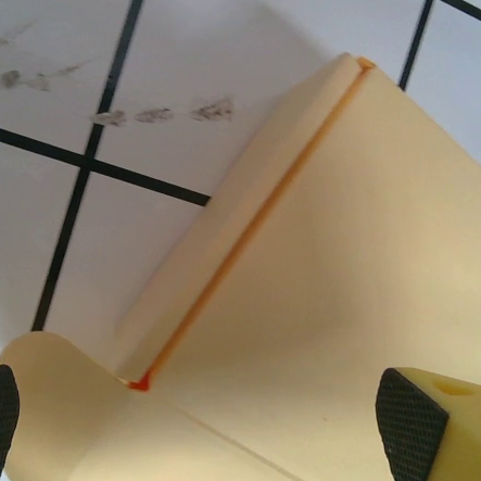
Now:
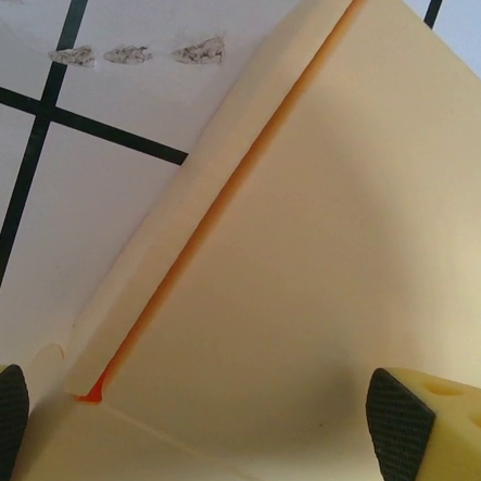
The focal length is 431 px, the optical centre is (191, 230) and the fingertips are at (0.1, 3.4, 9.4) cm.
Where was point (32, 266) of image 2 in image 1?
[76, 288]
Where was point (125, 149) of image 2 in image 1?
[156, 194]
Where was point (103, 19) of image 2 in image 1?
[133, 87]
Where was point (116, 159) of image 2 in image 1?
[148, 201]
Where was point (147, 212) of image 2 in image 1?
[175, 245]
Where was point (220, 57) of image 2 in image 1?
[230, 114]
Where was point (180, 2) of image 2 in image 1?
[196, 72]
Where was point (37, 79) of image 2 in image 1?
[80, 138]
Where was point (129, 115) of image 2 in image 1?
[157, 165]
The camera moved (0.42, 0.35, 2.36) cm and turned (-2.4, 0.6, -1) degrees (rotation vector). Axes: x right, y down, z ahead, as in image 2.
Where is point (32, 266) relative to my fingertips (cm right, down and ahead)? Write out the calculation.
Match in image 1: (76, 288)
Lens distortion: small
With the camera's turn undone = (76, 288) rotated by (2.4, -0.6, 1) degrees = (71, 268)
Disparity in x = 71 - 32 = 39 px
Pixels from centre = 71 - 191 = -120 px
Depth = (focal length * move right - pixels from centre * move ahead) / disparity = (431 * 0.42 - (-120) * 2.36) / 39 = (181.02 - (-283.2)) / 39 = 464.22 / 39 = 11.9 cm
Right of the camera = (x - centre x) * depth / focal length = (32 - 191) * 11.9 / 431 = -4.4 cm
Down from the camera = (y - centre y) * depth / focal length = (266 - 230) * 11.9 / 431 = 1.0 cm
Offset = (right, down, depth) - fingertips = (-4.4, 1.0, 11.9) - (0.1, 3.4, 9.4) = (-4.5, -2.4, 2.5) cm
If I closed now, would that point be between the fingertips? no
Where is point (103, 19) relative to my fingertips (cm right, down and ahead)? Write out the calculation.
Match in image 1: (133, 87)
Lens distortion: small
With the camera's turn undone = (133, 87) rotated by (2.4, -0.6, 1) degrees = (130, 65)
Disparity in y = 65 - 19 = 46 px
Pixels from centre = 65 - 230 = -165 px
Depth = (focal length * move down - pixels from centre * move ahead) / disparity = (431 * 0.35 - (-165) * 2.36) / 46 = (150.85 - (-389.4)) / 46 = 540.25 / 46 = 11.7 cm
Right of the camera = (x - centre x) * depth / focal length = (103 - 191) * 11.7 / 431 = -2.4 cm
Down from the camera = (y - centre y) * depth / focal length = (19 - 230) * 11.7 / 431 = -5.7 cm
Offset = (right, down, depth) - fingertips = (-2.4, -5.7, 11.7) - (0.1, 3.4, 9.4) = (-2.5, -9.1, 2.3) cm
If I closed now, would that point be between the fingertips? no
